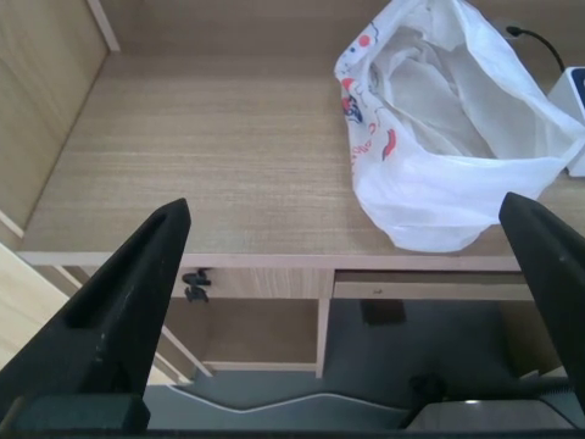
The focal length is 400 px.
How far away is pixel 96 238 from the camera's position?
0.394 meters

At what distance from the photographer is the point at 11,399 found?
6.8 cm

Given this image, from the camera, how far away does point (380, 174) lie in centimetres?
34.0

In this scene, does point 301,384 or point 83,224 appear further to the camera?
point 301,384

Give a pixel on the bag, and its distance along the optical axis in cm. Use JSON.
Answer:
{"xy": [451, 134], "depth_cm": 45.2}

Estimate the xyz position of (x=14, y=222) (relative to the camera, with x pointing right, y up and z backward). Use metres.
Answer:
(-0.268, -0.003, -0.393)

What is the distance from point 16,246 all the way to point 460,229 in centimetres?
42.2

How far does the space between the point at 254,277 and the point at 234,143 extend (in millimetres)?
154

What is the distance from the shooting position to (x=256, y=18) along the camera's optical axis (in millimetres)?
612

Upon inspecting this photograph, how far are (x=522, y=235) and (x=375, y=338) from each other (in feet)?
3.184

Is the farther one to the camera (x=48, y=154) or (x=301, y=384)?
(x=301, y=384)

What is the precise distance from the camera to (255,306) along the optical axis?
0.950 m

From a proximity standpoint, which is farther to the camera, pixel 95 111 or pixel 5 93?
pixel 95 111

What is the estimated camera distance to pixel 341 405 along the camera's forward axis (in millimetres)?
941

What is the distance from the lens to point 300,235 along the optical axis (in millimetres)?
390

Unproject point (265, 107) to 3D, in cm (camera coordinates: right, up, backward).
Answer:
(-3.3, 13.6, -49.6)

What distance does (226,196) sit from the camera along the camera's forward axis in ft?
1.373

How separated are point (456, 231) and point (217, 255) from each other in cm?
22.0
